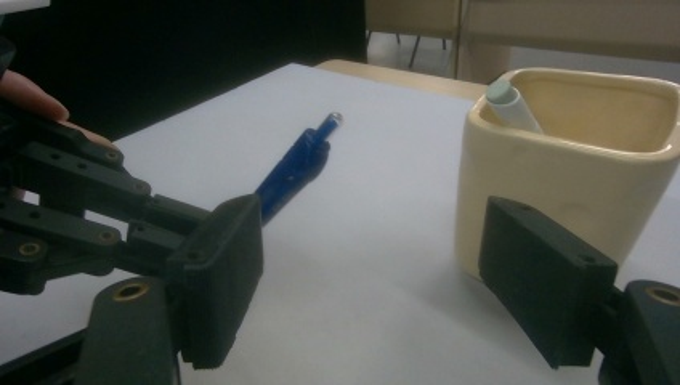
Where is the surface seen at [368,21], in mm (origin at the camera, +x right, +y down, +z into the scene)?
(158, -942, 1917)

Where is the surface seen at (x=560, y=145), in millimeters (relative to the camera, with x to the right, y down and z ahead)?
(89, -19, 140)

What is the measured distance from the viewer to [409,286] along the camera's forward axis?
0.228 meters

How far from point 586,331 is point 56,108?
204mm

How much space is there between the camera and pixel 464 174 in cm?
18.3

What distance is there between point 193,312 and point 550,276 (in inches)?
2.87

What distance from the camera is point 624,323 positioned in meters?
0.062

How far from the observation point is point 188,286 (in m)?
0.064

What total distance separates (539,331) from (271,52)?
1244 mm

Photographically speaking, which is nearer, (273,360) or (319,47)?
(273,360)

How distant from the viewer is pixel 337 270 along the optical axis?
0.246 metres

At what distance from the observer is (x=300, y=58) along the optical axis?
1291mm

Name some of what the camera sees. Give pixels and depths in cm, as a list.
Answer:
- pen (297, 169): 13.1 cm
- cup (560, 161): 14.3 cm

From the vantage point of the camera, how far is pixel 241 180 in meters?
0.347

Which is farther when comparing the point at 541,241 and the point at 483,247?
the point at 483,247

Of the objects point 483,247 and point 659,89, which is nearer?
point 483,247

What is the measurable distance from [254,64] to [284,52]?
0.148 m

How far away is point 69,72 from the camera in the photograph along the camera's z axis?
2.413 feet
